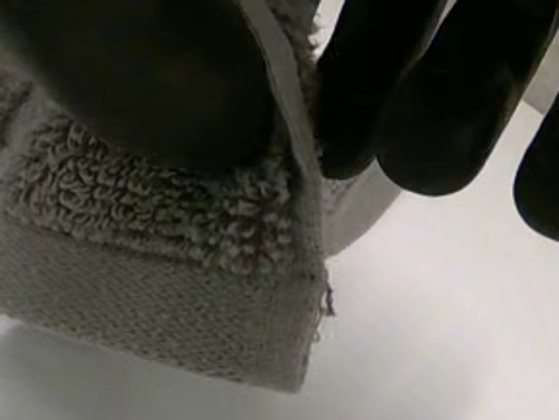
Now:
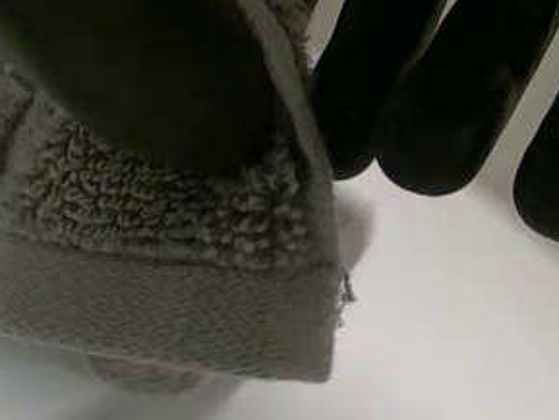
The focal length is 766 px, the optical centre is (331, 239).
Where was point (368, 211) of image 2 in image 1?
hidden
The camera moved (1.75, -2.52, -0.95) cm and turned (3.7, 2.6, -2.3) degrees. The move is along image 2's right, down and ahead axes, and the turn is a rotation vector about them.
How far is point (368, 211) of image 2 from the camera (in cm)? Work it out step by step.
Same point in image 1: hidden, so can't triangulate
Depth by eye: about 54.3 cm
